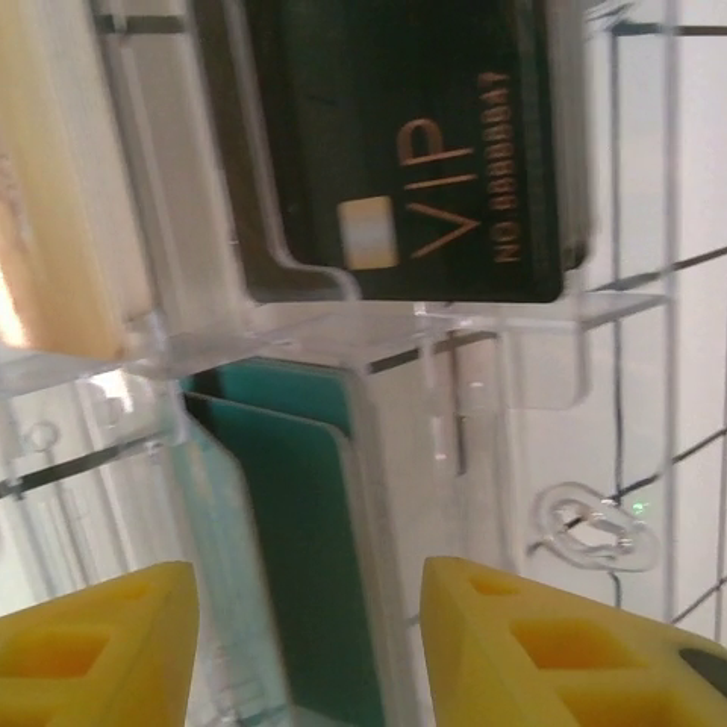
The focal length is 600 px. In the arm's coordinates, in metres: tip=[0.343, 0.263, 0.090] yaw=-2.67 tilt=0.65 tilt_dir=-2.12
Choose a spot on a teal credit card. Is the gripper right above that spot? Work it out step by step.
Teal credit card: pixel (299, 462)
Spot straight below the gripper: (229, 530)
Offset right in the image ≈ 0.005 m
Offset up in the image ≈ 0.018 m
Image right, in the arm's axes = (cos(yaw), sin(yaw)) = (cos(-2.67), sin(-2.67)) = (-0.891, -0.454)
Image up, in the arm's axes = (-sin(yaw), cos(yaw)) = (0.454, -0.891)
Move = offset right · image right + offset up · image up = 0.005 · (-0.891, -0.454) + 0.018 · (0.454, -0.891) = (0.004, -0.018) m
Goal = tip + move = (0.343, 0.263) + (0.004, -0.018) = (0.347, 0.245) m
Length of the move = √(0.004² + (-0.018)²) = 0.018 m
Lined up (within 0.02 m)? 0.018 < 0.02, so yes
